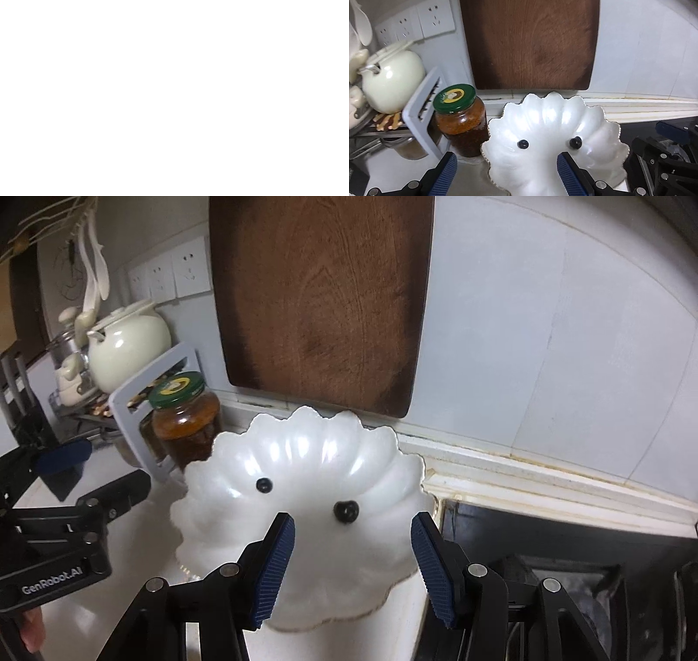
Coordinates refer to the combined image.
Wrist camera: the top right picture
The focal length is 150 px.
Q1. Can you estimate how wide the green-lidded jar at (461,120) actually is (mm)? Tell me briefly.
A1. Probably around 94 mm.

Q2. For the white scalloped plate at (541,115) and the cream teapot at (393,80), which is farther from the camera? Tell me briefly.
A2. The white scalloped plate, I'd say.

